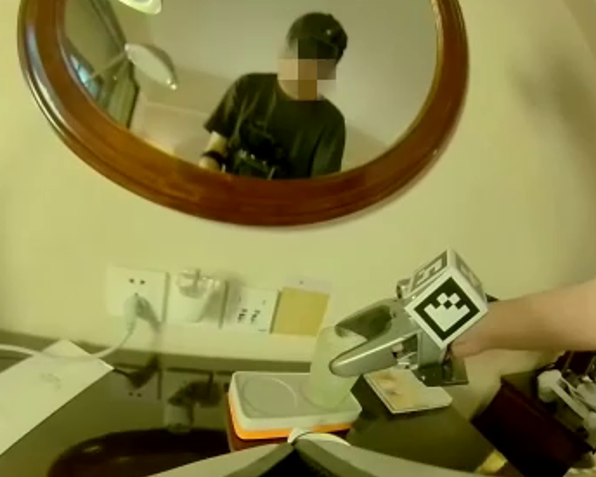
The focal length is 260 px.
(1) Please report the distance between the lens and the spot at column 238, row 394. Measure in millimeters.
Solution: The spot at column 238, row 394 sits about 293 millimeters away.
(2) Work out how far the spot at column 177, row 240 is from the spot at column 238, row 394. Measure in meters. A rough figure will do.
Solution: Close to 0.25 meters.
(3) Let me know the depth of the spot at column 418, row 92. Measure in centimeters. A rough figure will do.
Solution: Approximately 49 centimeters.
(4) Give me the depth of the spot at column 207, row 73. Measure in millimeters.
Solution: It's about 368 millimeters away.
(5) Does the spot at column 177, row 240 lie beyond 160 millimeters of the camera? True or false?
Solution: true
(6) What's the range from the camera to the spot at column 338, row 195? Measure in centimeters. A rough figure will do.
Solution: It's 44 centimeters away.
